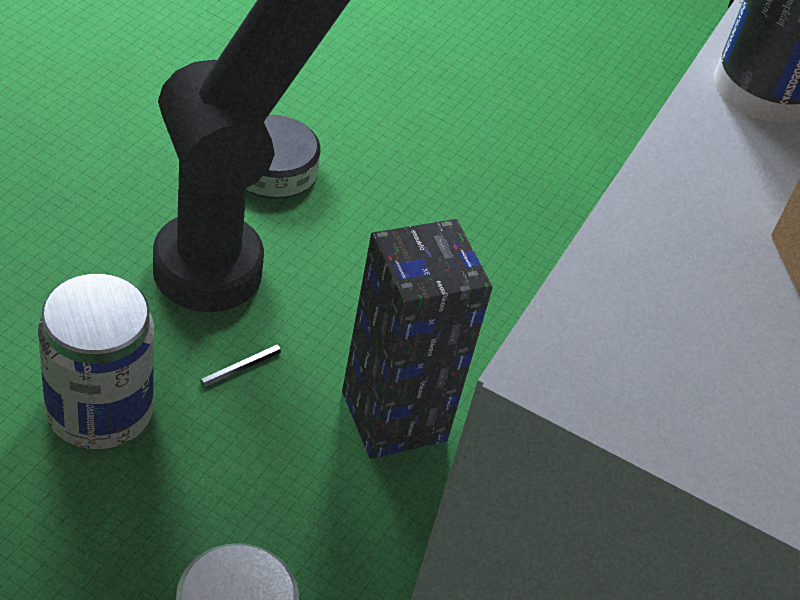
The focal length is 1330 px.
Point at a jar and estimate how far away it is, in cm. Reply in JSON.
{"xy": [97, 361], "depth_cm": 94.8}
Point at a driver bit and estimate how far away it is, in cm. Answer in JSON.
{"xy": [240, 366], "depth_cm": 109.4}
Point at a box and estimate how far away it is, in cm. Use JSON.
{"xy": [414, 335], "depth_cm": 95.3}
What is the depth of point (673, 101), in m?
0.825
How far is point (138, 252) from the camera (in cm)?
116.9
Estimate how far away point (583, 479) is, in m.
0.660
